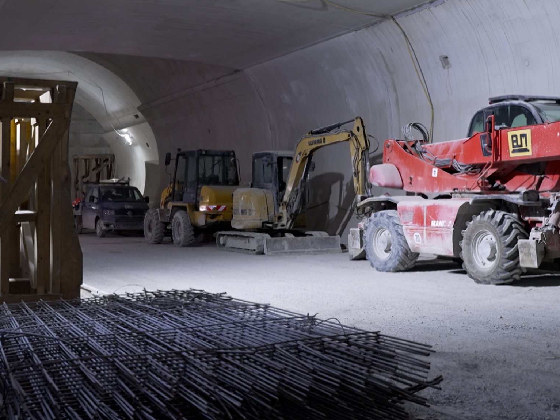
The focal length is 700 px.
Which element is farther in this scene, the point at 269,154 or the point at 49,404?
the point at 269,154

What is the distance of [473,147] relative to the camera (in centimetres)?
1013

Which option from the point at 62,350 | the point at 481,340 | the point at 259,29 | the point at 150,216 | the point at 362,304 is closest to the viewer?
the point at 62,350

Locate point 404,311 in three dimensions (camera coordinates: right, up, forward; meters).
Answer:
(1.28, -1.04, 7.18)

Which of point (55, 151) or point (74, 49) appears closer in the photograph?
point (55, 151)

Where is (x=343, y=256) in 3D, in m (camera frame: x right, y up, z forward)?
(1.20, -0.88, 13.22)

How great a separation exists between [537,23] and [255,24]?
538 cm

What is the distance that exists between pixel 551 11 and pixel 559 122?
2.36 metres

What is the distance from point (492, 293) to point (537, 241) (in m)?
0.83

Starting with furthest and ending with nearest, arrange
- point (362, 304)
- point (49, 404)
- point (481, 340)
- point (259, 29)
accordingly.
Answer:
point (259, 29) → point (362, 304) → point (481, 340) → point (49, 404)

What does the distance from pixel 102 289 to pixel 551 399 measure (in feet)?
20.1

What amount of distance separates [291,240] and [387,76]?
3.87 meters

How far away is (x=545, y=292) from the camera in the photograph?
8393 mm

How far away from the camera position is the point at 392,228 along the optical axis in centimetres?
1082

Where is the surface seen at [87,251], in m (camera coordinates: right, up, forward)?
(-4.06, -0.88, 14.85)

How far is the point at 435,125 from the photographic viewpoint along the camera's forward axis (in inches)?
525

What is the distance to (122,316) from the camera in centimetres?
579

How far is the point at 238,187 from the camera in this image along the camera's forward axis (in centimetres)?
1668

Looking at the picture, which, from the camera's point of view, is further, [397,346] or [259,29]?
[259,29]

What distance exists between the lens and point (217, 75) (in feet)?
63.1

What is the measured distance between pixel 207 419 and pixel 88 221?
59.6 ft

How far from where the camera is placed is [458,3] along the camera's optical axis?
447 inches

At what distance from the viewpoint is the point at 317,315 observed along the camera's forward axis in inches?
274
